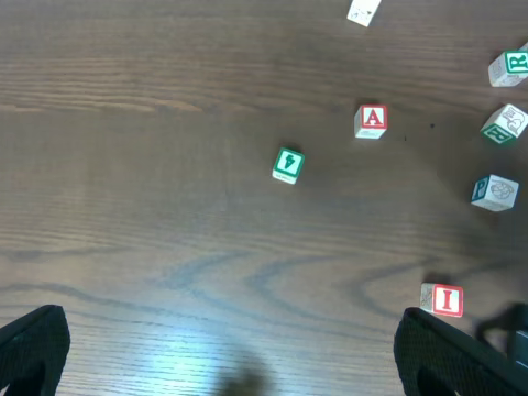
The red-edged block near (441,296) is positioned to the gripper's right.
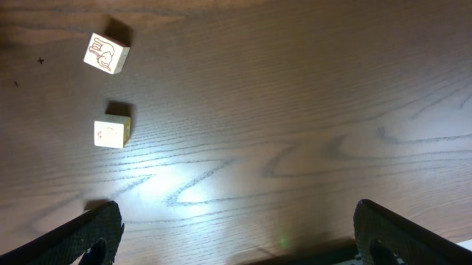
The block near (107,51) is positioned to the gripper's left.
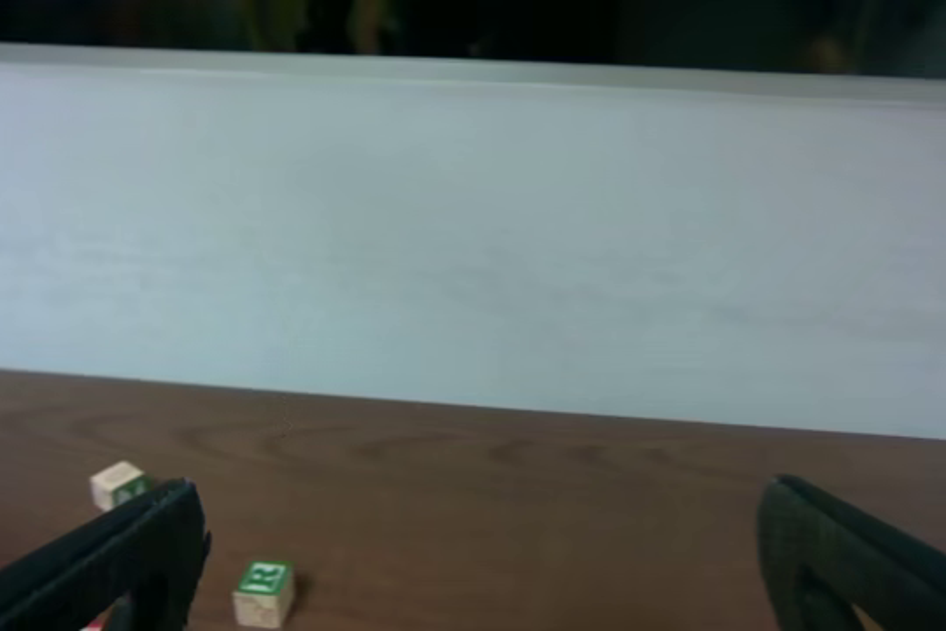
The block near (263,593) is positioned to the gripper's left.
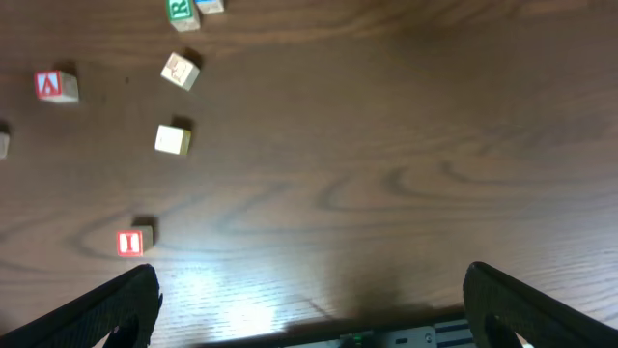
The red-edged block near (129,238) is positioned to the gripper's left.
